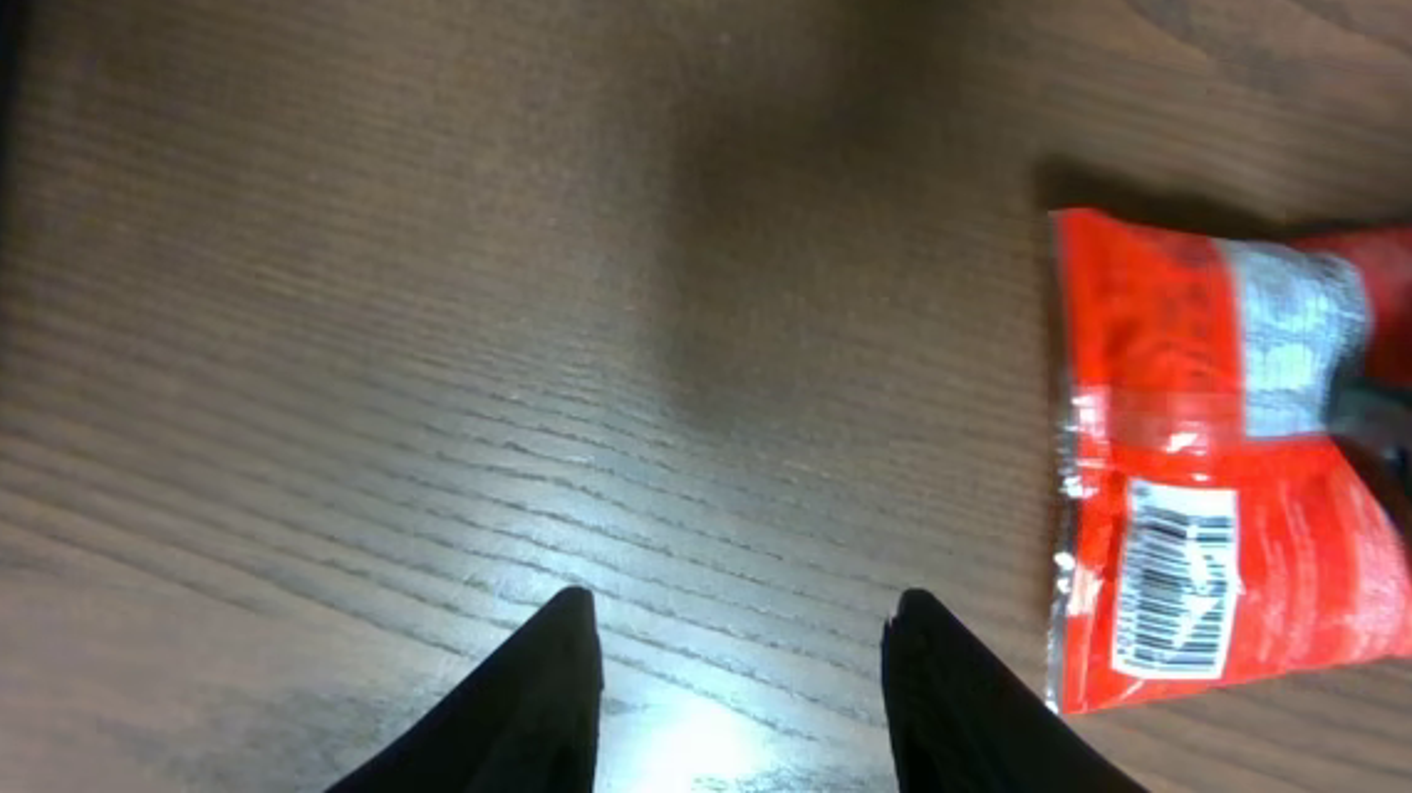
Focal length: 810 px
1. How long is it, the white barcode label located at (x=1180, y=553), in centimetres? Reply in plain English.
The object referred to as the white barcode label located at (x=1180, y=553) is roughly 4.3 cm long.
